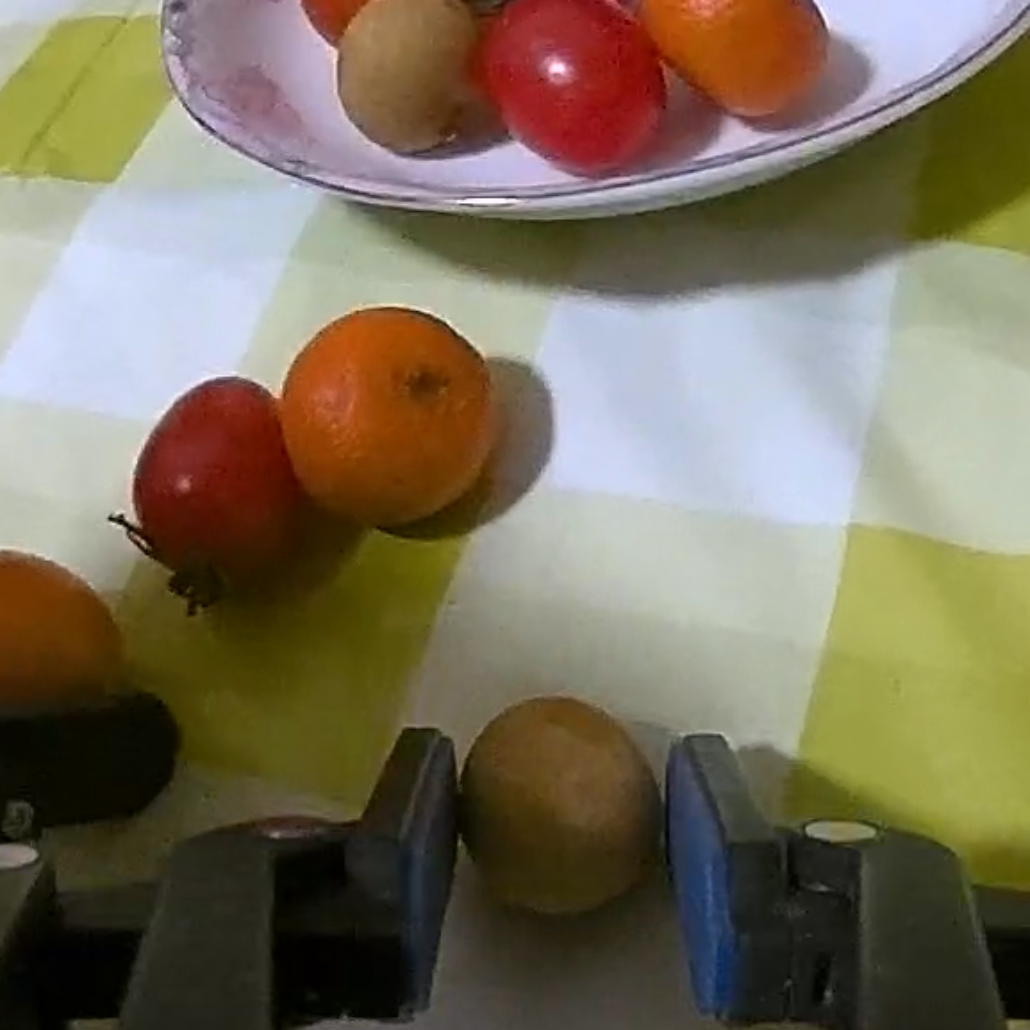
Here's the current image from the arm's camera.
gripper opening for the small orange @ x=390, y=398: 3.2 centimetres
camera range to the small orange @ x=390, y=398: 19.4 centimetres
